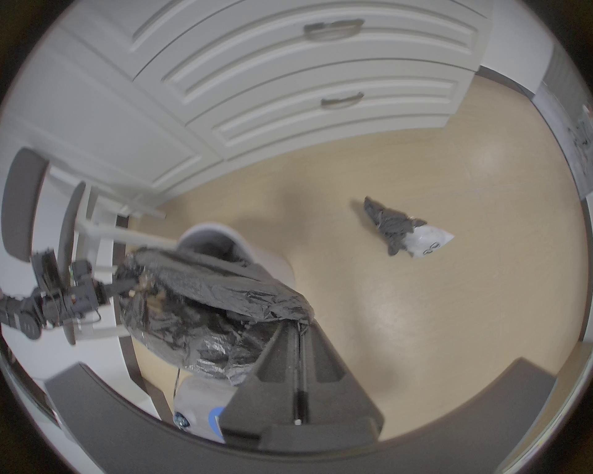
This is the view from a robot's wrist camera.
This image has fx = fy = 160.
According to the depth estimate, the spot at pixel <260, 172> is 53.1 centimeters from the camera.
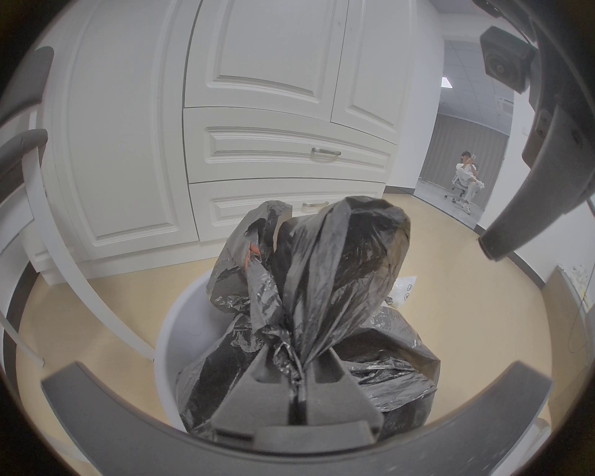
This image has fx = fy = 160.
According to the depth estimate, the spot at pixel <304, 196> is 53.4 centimeters from the camera.
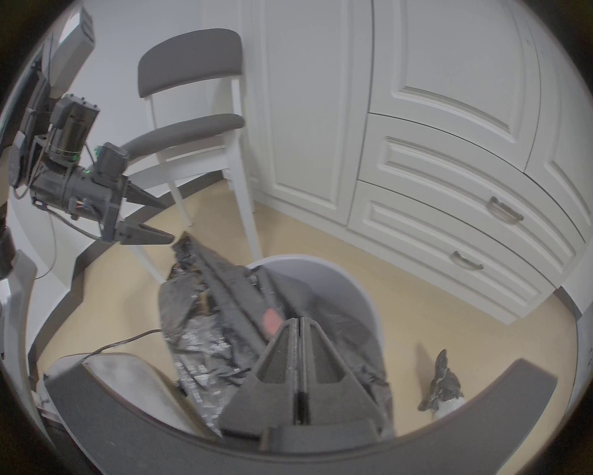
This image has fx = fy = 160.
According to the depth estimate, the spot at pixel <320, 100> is 35.4 centimeters from the camera.
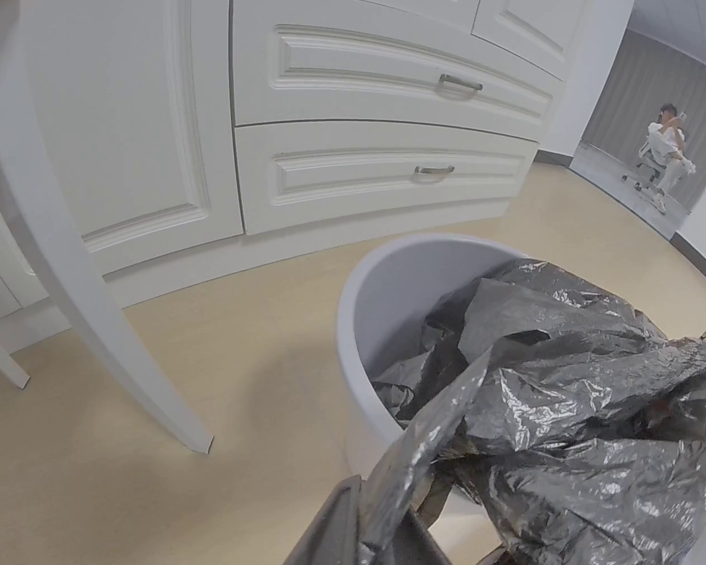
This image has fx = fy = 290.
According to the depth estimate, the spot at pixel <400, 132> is 51.0 centimeters from the camera.
